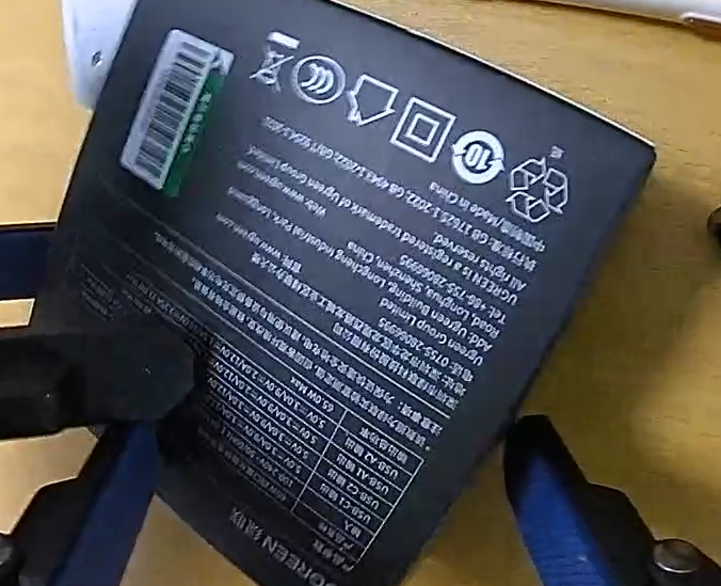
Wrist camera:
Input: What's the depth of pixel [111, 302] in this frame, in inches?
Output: Approximately 4.7 inches
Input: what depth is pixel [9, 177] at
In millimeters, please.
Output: Approximately 208 millimeters
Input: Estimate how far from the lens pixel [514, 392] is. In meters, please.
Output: Approximately 0.090 meters
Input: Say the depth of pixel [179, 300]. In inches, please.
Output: Approximately 4.4 inches
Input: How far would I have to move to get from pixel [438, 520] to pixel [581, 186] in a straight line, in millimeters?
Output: Approximately 55 millimeters
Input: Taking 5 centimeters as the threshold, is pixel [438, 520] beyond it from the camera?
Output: Yes
